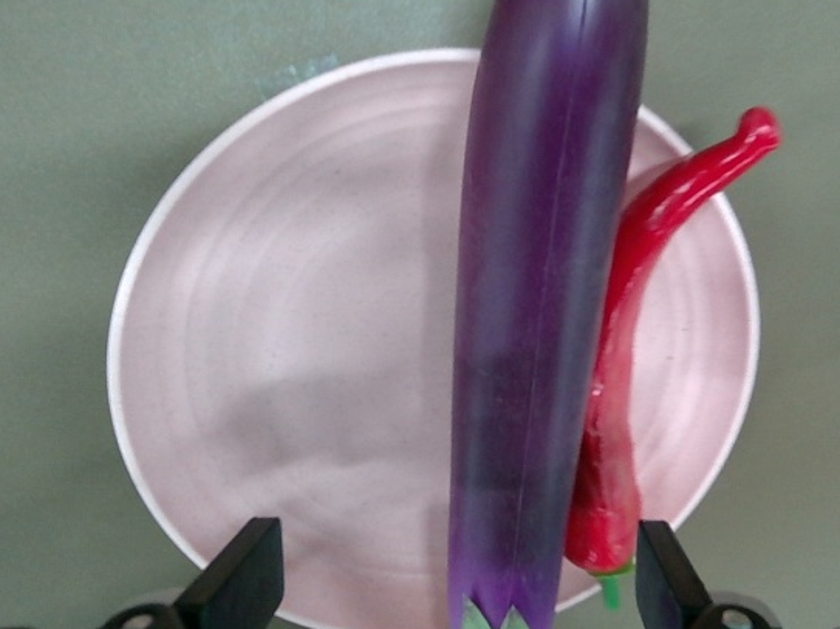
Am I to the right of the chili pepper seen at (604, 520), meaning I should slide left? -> No
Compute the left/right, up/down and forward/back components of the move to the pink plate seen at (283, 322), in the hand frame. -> 5.8 cm to the left, 5.5 cm up and 2.9 cm forward
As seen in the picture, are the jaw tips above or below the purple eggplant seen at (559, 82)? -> Below
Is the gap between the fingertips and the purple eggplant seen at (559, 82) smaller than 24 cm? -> Yes
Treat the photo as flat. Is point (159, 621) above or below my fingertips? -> Below
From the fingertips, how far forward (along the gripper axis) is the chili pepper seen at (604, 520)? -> ~3.4 cm
